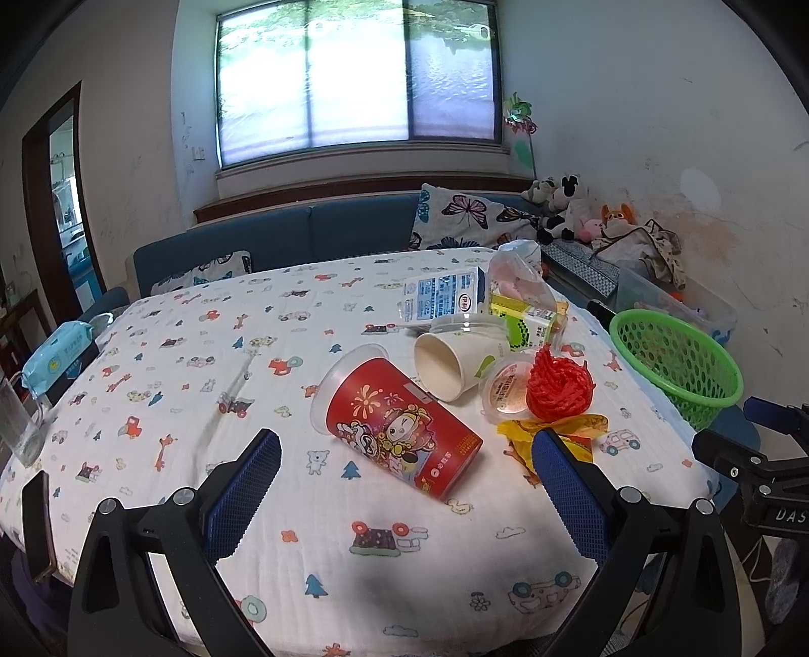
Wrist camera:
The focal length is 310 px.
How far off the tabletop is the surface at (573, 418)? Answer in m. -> about 0.043 m
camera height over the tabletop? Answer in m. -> about 0.225 m
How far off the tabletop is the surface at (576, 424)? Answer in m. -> about 0.039 m
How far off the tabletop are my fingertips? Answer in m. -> about 0.123 m
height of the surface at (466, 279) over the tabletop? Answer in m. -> about 0.087 m
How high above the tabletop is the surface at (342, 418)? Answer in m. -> about 0.056 m
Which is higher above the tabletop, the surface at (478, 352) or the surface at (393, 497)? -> the surface at (478, 352)
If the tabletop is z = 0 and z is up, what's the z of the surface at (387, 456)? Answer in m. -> about 0.043 m
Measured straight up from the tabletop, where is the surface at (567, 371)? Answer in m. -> about 0.061 m
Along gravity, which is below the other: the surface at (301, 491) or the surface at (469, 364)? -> the surface at (301, 491)
